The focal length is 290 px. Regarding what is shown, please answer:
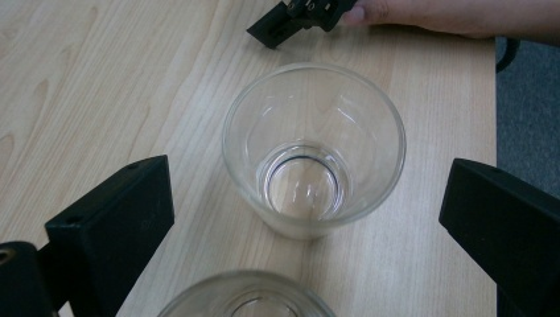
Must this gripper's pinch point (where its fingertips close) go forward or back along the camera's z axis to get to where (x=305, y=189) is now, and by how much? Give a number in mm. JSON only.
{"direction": "forward", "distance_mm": 79}

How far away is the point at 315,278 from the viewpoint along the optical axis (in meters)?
0.174

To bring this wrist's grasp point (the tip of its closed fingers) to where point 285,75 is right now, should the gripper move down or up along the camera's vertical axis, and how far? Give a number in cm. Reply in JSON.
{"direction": "up", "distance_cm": 4.6}

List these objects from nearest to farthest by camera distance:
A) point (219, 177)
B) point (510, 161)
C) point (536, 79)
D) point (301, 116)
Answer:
point (301, 116) → point (219, 177) → point (510, 161) → point (536, 79)

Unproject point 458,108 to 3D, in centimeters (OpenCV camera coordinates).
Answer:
(13.4, -3.7, 21.4)

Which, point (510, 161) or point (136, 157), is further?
point (510, 161)

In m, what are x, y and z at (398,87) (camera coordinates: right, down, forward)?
(0.092, -0.055, 0.222)

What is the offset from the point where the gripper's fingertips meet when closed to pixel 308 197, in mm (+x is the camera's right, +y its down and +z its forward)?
(9, 18, 77)

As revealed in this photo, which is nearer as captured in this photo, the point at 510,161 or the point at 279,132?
the point at 279,132

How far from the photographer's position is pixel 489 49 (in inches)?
9.18

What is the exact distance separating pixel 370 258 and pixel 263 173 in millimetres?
85

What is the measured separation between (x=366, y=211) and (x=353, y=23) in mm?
160

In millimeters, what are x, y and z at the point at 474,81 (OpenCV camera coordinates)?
(152, -61, 223)

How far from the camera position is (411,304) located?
6.57 inches

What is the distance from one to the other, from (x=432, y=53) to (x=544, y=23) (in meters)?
0.072

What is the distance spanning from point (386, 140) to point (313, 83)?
0.044 meters

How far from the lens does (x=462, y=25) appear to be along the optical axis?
21.2cm

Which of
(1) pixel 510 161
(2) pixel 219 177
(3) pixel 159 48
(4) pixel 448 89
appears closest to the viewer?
(2) pixel 219 177

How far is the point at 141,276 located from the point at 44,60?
20.6cm

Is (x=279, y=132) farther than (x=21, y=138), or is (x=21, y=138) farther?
(x=21, y=138)

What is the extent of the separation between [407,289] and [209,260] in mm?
121

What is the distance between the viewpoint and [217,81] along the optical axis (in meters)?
0.229

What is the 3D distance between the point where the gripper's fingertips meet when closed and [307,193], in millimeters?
80

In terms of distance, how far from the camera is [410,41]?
0.238 meters

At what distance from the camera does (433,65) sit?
0.751 feet

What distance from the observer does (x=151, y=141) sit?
0.210 meters

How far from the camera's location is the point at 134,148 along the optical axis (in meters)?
0.209
